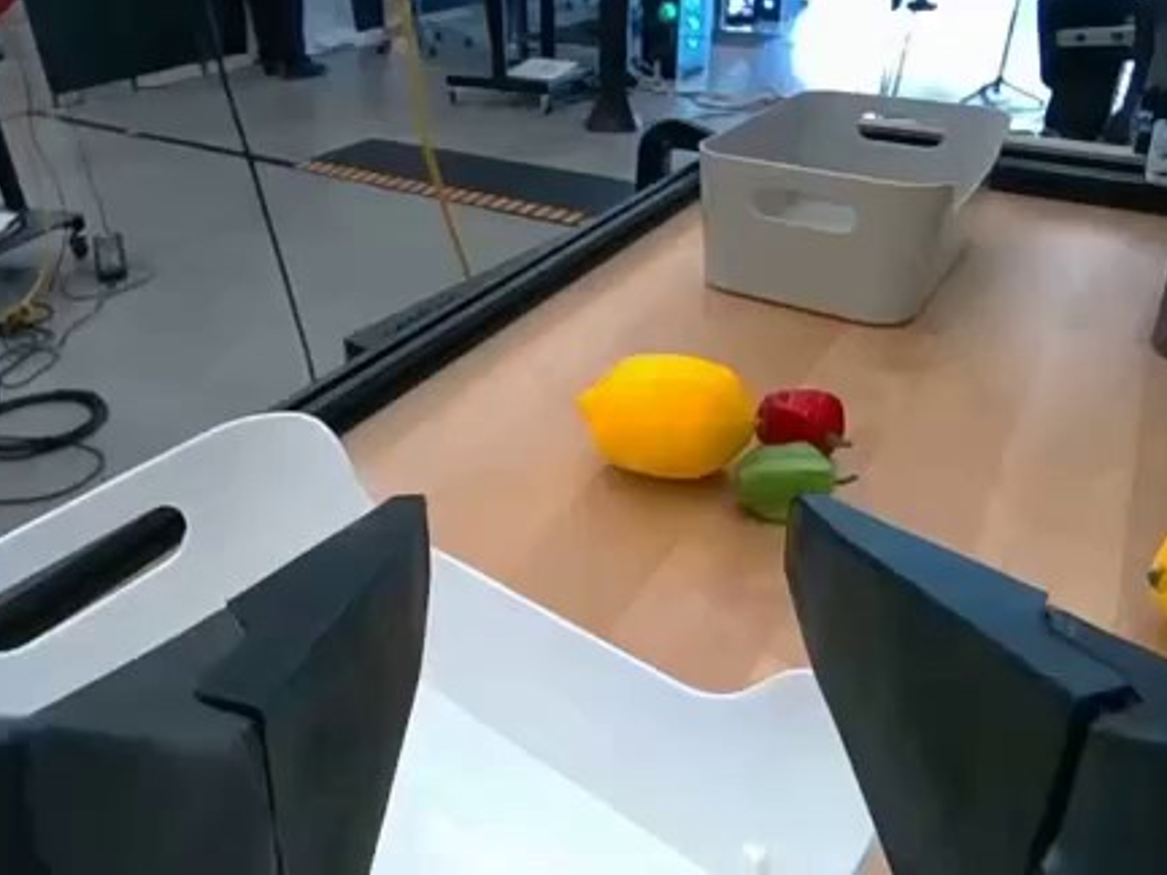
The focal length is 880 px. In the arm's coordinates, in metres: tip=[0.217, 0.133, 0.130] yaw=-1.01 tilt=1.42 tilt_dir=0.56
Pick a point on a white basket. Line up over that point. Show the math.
White basket: at (152, 581)
Where the gripper would land: below the image
Error right in the image ≈ -0.118 m
Error up in the image ≈ 0.101 m
Image right, in the arm's axes = (cos(yaw), sin(yaw)) = (cos(-1.01), sin(-1.01)) = (0.532, -0.847)
Image up, in the arm's axes = (-sin(yaw), cos(yaw)) = (0.847, 0.532)
Move = error right · image right + error up · image up = -0.118 · (0.532, -0.847) + 0.101 · (0.847, 0.532) = (0.023, 0.154) m
New position = tip + move = (0.217, 0.133) + (0.023, 0.154) = (0.240, 0.287) m
Distance to move = √(0.023² + 0.154²) = 0.156 m
Lined up before the move (within 0.02 m)? 0.156 ≥ 0.02, so no
